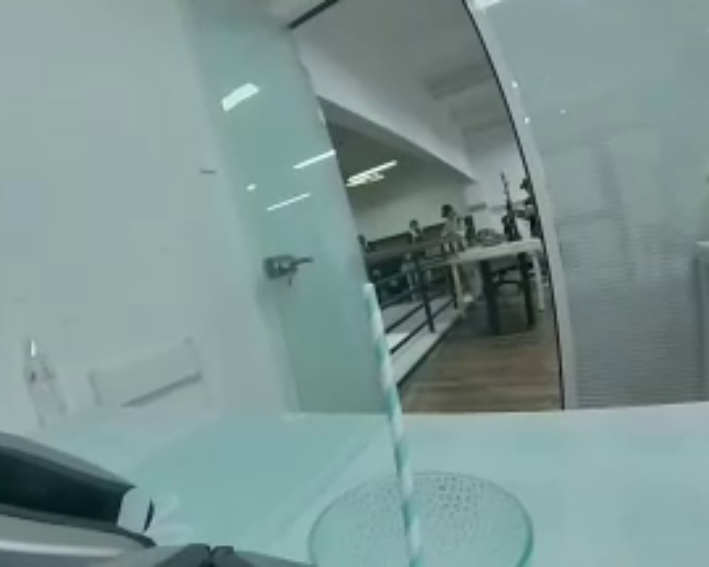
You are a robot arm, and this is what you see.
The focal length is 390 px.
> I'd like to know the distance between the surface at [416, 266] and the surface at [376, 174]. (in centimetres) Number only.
89.6
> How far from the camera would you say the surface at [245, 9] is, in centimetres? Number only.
170.4
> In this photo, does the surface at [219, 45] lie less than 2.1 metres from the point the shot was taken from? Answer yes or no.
Yes.
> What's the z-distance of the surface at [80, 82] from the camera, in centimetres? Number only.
91.3
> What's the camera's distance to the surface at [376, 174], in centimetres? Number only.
364.4
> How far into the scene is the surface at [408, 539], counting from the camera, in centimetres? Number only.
13.8
